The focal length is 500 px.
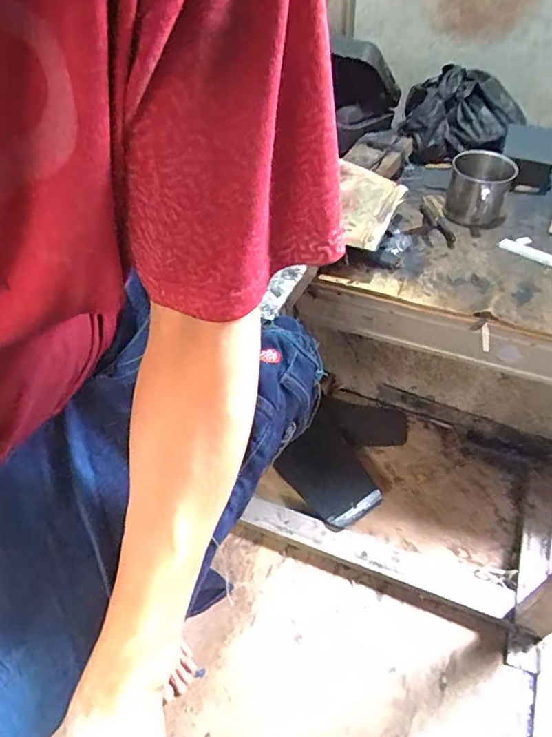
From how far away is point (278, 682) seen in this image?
1060 mm

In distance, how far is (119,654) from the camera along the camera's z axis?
302 mm

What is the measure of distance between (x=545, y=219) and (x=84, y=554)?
0.673m

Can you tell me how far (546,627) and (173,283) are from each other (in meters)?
1.145

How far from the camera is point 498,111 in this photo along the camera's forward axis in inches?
29.72

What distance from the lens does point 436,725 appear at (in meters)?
1.016

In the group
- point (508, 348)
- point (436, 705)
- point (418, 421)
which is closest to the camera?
point (508, 348)

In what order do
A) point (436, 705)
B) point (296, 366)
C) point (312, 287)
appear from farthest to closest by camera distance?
point (436, 705) → point (312, 287) → point (296, 366)

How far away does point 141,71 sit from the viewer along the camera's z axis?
7.90 inches

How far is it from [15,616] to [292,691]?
0.898m

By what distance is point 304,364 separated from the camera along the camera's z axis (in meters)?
0.470

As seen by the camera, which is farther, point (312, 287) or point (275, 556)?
point (275, 556)

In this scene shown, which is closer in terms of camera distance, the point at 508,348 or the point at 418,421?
the point at 508,348

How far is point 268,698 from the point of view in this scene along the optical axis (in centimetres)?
104.1

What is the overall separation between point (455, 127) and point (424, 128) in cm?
5.0

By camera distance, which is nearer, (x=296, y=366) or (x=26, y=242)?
(x=26, y=242)

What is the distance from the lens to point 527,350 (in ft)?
1.859

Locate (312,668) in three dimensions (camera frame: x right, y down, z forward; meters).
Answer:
(0.079, 0.643, 1.070)

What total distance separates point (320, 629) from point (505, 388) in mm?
719

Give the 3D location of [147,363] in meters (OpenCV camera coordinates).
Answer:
(-0.086, -0.003, 0.333)

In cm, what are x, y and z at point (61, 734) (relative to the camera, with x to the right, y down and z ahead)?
(-12.8, 21.9, 29.9)

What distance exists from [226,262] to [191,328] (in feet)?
0.186

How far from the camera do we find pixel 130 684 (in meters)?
0.301
